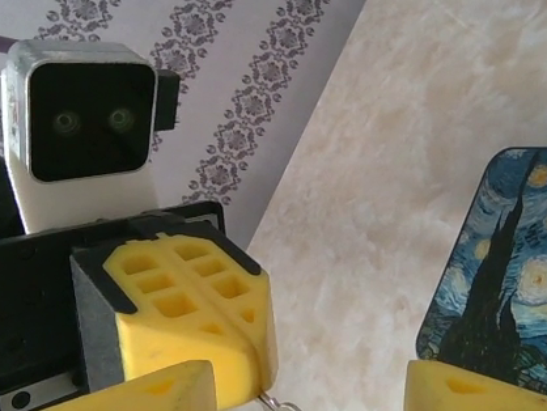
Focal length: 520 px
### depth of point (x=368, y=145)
57.6 cm

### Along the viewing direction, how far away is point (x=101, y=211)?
19.5 cm

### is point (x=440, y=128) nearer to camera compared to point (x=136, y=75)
No

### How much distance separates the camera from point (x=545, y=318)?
21.7 cm

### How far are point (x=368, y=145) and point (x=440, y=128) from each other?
11.7 cm

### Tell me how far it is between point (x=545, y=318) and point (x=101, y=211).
18.9 cm

